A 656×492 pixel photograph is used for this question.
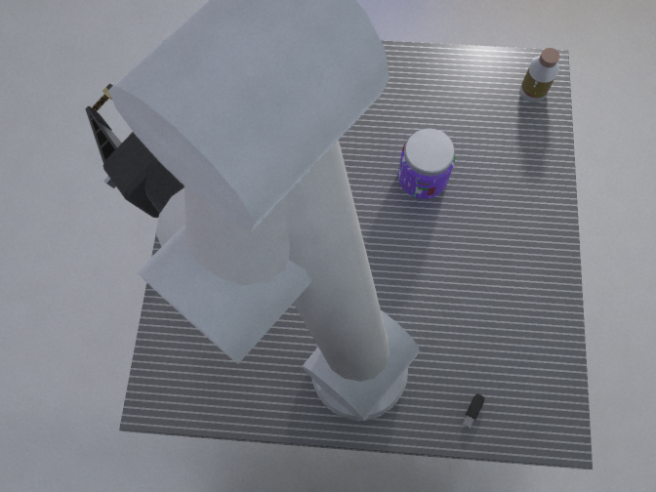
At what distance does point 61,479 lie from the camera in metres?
1.693

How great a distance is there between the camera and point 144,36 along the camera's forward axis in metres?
2.180

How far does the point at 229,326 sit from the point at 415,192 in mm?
633

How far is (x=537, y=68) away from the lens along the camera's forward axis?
41.45 inches

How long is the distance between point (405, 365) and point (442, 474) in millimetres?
961

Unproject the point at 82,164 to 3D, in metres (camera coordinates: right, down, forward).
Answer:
(-0.781, -0.259, 2.017)

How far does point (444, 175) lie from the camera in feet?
3.257

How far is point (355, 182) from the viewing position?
1079 millimetres

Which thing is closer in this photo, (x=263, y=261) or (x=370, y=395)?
(x=263, y=261)

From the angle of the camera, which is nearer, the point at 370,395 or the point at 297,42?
the point at 297,42

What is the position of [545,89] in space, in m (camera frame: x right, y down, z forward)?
(0.375, -0.270, 1.086)

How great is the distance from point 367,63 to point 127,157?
1.096ft

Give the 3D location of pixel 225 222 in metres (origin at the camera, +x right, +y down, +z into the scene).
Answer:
(-0.067, -0.015, 0.409)

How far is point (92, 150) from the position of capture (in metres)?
2.033

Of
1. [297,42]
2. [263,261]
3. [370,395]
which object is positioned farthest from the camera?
[370,395]

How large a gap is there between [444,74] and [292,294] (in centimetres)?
77.4

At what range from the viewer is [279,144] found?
33.0cm

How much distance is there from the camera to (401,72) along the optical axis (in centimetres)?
115.2

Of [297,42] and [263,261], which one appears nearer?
[297,42]

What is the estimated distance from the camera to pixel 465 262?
102.5 centimetres

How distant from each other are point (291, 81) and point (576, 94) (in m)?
1.965

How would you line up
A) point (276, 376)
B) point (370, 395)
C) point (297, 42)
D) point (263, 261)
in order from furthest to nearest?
1. point (276, 376)
2. point (370, 395)
3. point (263, 261)
4. point (297, 42)

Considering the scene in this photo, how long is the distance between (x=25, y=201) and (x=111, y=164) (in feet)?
5.087
